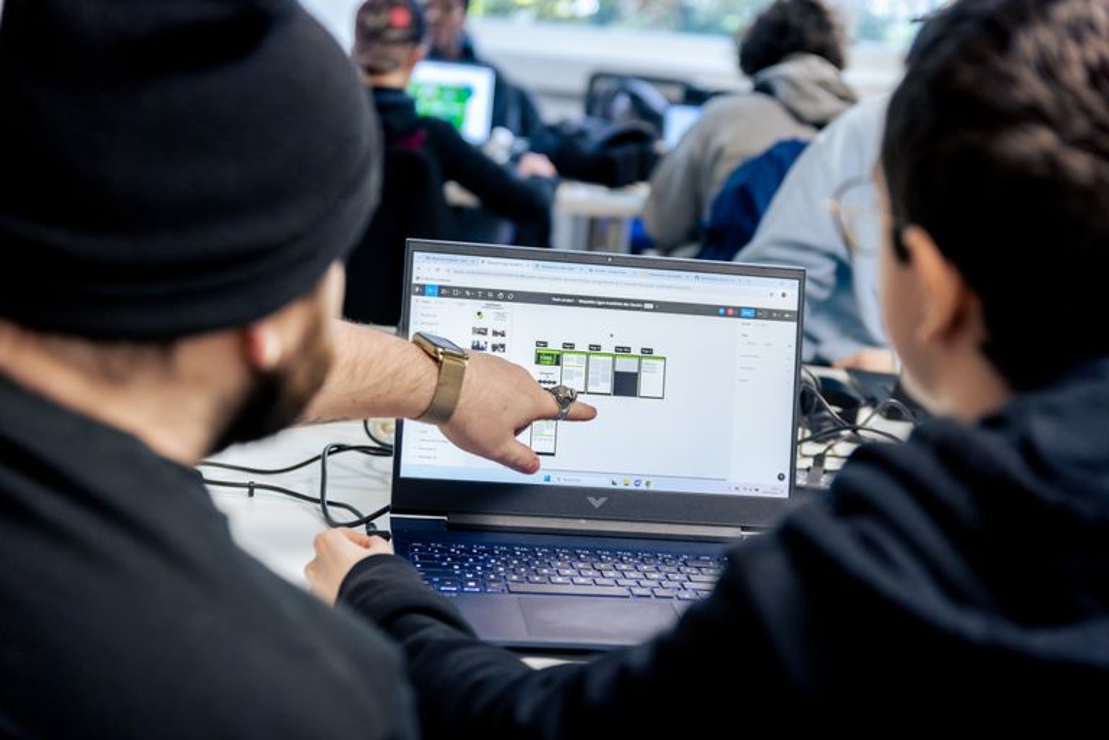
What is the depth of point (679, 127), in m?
5.344
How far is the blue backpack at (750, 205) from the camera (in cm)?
302.3
